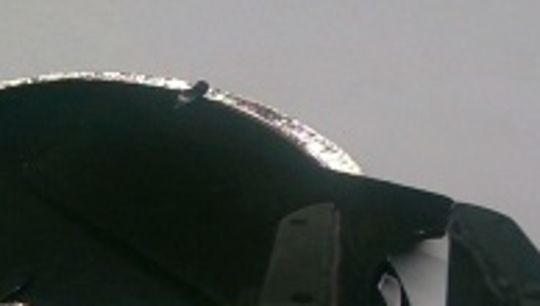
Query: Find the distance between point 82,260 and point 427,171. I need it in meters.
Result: 0.12 meters
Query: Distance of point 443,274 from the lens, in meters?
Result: 0.18 meters
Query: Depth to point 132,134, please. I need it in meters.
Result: 0.22 meters
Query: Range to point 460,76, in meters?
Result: 0.27 meters
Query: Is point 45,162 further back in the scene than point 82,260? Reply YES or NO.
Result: YES
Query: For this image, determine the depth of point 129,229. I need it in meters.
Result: 0.19 meters
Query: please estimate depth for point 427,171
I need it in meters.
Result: 0.22 meters
